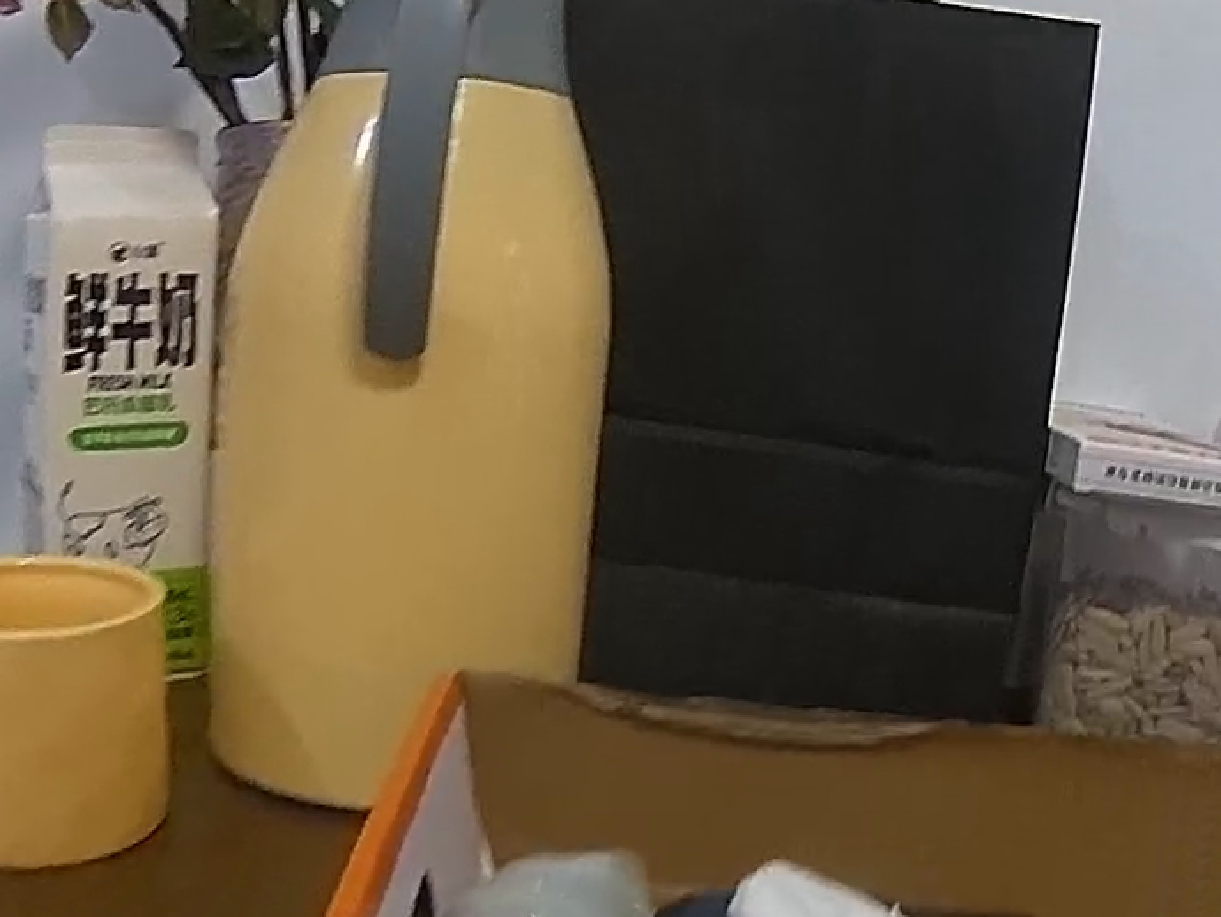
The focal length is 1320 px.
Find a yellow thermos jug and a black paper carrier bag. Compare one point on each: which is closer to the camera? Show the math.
Yellow thermos jug: at (413, 356), depth ≈ 39.4 cm
Black paper carrier bag: at (836, 190), depth ≈ 53.9 cm
Depths: 39.4 < 53.9
Closer to the camera: yellow thermos jug
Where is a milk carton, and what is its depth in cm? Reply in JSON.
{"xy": [128, 229], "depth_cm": 47.3}
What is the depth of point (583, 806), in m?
0.394
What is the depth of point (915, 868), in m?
0.409
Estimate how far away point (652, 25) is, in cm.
52.7
